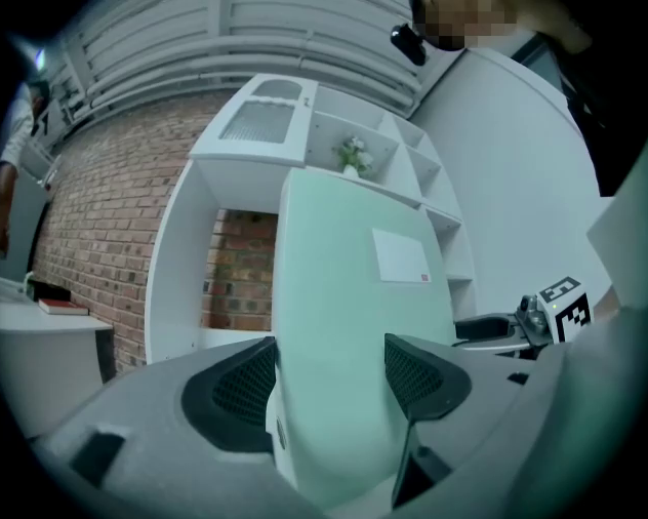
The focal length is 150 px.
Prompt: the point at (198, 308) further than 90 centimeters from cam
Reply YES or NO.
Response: NO.

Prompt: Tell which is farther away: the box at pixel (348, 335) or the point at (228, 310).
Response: The point at (228, 310).

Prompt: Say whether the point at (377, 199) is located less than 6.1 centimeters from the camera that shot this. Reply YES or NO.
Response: NO.

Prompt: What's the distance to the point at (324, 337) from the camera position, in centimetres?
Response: ~9 centimeters.

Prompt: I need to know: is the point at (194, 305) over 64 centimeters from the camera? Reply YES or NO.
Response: NO.

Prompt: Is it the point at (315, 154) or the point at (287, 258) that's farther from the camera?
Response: The point at (315, 154).

